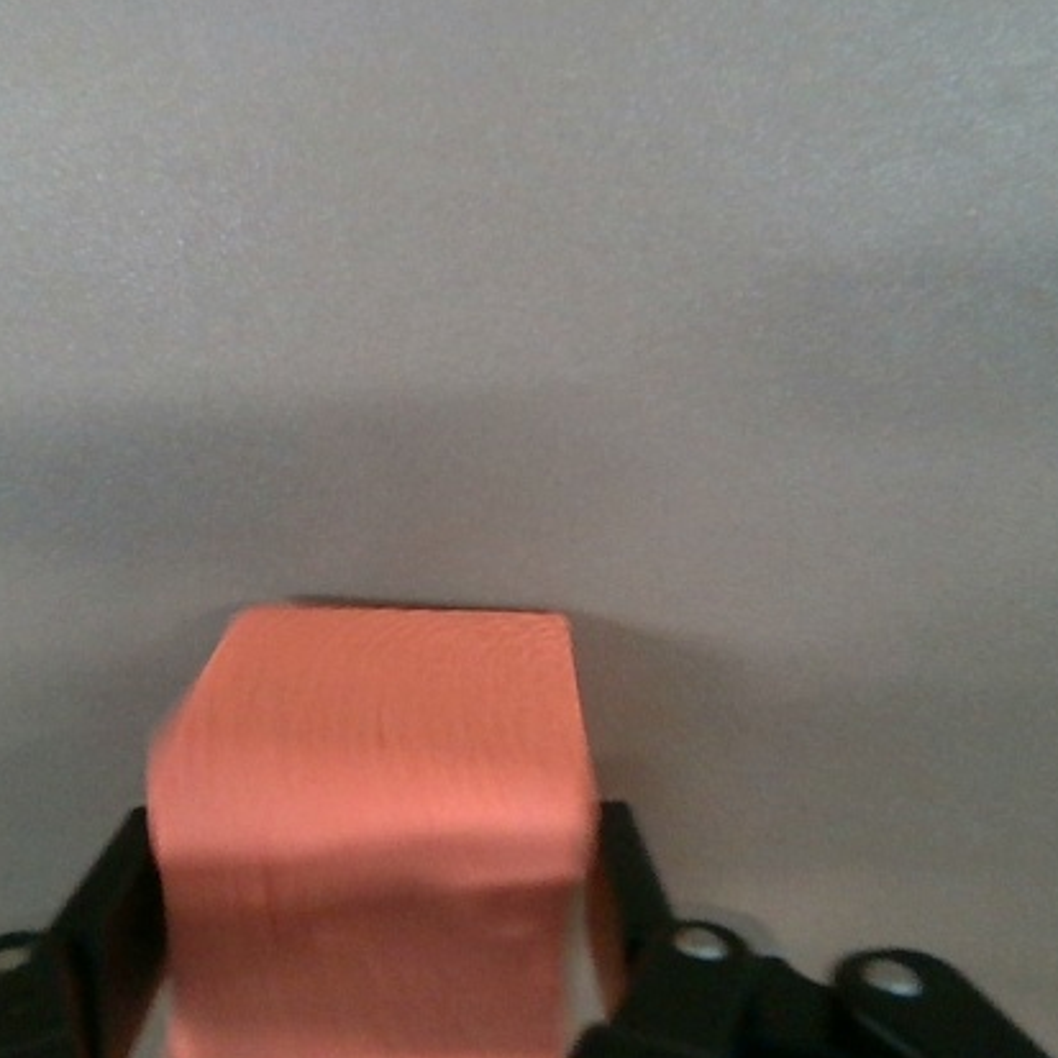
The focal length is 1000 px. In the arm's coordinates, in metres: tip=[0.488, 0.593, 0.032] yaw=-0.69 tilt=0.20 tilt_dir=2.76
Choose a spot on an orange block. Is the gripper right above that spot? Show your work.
Orange block: pixel (380, 851)
Spot straight below the gripper: (381, 841)
Offset right in the image ~ 0.007 m
Offset up in the image ~ 0.015 m
Image right, in the arm's axes = (cos(yaw), sin(yaw)) = (cos(-0.69), sin(-0.69)) = (0.771, -0.637)
Image up, in the arm's axes = (-sin(yaw), cos(yaw)) = (0.637, 0.771)
Move = offset right * image right + offset up * image up = 0.007 * (0.771, -0.637) + 0.015 * (0.637, 0.771) = (0.015, 0.007) m
Goal = tip + move = (0.488, 0.593) + (0.015, 0.007) = (0.503, 0.600) m
Distance to move = sqrt(0.015**2 + 0.007**2) = 0.017 m
Lined up (within 0.02 m)? 0.017 < 0.02, so yes
